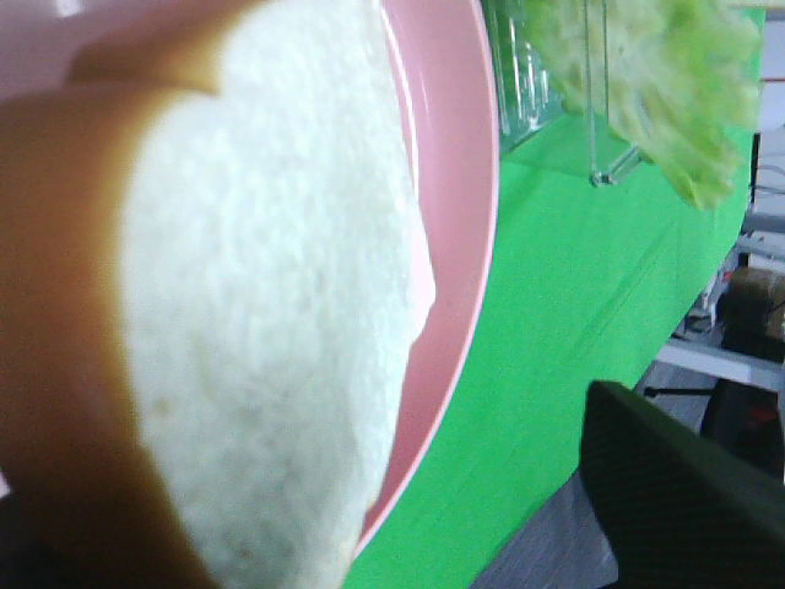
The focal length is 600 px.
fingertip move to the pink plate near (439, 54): right by 16 mm, up by 68 mm, forward by 86 mm
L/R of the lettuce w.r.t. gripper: right
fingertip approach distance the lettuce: 74 mm
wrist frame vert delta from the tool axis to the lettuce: up by 59 mm
